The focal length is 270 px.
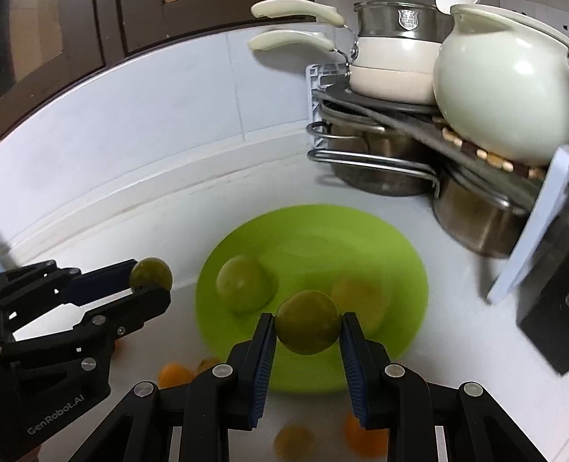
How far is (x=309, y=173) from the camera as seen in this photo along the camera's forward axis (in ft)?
1.41

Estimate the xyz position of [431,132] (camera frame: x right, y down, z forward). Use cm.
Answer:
(14.0, -9.8, 22.0)

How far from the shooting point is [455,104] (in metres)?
0.17

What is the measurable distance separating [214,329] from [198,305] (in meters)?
0.03

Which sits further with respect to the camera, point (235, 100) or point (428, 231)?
point (235, 100)

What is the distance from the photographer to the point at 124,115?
0.35 m

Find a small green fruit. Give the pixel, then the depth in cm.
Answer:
[152,273], 14.2 cm

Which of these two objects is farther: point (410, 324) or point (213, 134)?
point (213, 134)

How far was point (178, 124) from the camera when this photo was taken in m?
0.40

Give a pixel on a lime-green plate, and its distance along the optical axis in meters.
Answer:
(326, 240), 0.297 meters

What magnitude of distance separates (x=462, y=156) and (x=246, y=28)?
1.241 ft

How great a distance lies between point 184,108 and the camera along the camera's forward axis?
386 mm

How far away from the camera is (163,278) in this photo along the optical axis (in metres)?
0.14

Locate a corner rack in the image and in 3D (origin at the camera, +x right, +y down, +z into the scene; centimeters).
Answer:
[373, 105], at (10.1, -14.8, 27.8)

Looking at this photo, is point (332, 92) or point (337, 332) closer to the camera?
point (337, 332)

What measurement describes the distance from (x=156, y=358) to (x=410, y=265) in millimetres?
261

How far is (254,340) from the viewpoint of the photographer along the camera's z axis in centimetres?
9.2

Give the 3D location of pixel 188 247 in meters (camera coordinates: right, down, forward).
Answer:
(-0.123, 0.020, 0.329)

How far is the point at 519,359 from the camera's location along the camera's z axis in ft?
0.50

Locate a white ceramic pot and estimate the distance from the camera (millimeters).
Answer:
(508, 92), 122 millimeters

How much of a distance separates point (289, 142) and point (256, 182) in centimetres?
10.7
